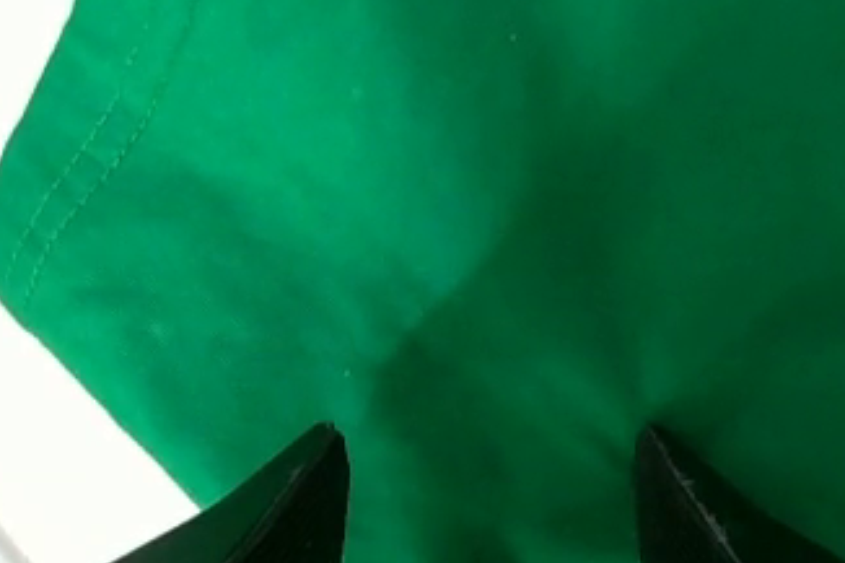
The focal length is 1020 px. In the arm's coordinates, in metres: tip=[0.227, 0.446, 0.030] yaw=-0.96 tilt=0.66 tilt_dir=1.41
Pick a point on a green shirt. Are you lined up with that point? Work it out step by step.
Green shirt: pixel (708, 84)
Spot straight below the gripper: (486, 436)
Offset right in the image ≈ 0.028 m
Offset up in the image ≈ 0.055 m
Image right, in the arm's axes = (cos(yaw), sin(yaw)) = (cos(-0.96), sin(-0.96)) = (0.574, -0.819)
Image up, in the arm's axes = (-sin(yaw), cos(yaw)) = (0.819, 0.574)
Move = offset right × image right + offset up × image up = 0.028 × (0.574, -0.819) + 0.055 × (0.819, 0.574) = (0.061, 0.009) m
Target = tip + move = (0.227, 0.446) + (0.061, 0.009) = (0.288, 0.455) m
Distance to move = √(0.061² + 0.009²) = 0.062 m
Lined up (within 0.02 m)? 0.062 ≥ 0.02, so no
